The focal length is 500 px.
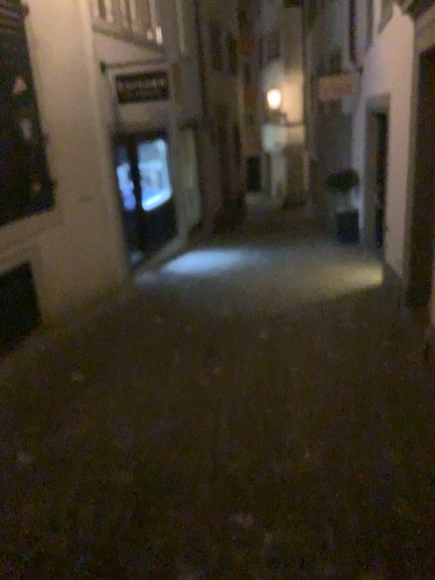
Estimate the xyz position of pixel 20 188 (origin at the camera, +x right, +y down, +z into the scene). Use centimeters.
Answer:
(-171, -83, 434)

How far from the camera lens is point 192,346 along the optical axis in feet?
14.4

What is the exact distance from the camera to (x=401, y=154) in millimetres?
4566

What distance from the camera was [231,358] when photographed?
13.7 ft

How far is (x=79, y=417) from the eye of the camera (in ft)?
10.8

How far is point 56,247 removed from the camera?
4965 millimetres

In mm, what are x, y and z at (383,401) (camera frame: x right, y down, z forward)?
(1085, 766, 3244)

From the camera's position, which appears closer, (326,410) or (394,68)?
(326,410)

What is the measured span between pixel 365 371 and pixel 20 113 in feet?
11.9

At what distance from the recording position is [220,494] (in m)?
2.40

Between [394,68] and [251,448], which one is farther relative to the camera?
[394,68]

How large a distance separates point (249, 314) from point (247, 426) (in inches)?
77.4

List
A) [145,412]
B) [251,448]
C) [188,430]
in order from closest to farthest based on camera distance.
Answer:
[251,448]
[188,430]
[145,412]

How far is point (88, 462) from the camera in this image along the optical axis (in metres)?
2.76

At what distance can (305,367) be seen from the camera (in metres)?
3.93

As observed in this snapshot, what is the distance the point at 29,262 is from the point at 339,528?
11.6 ft

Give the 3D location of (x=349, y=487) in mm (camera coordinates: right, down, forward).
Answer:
(639, 983, 2402)

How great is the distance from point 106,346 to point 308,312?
1958 mm

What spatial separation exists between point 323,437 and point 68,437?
60.4 inches

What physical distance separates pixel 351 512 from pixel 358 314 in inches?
105

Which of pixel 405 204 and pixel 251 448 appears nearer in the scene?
pixel 251 448

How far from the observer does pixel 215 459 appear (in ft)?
8.94

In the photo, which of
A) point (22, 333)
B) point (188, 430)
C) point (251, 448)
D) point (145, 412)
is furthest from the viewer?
point (22, 333)
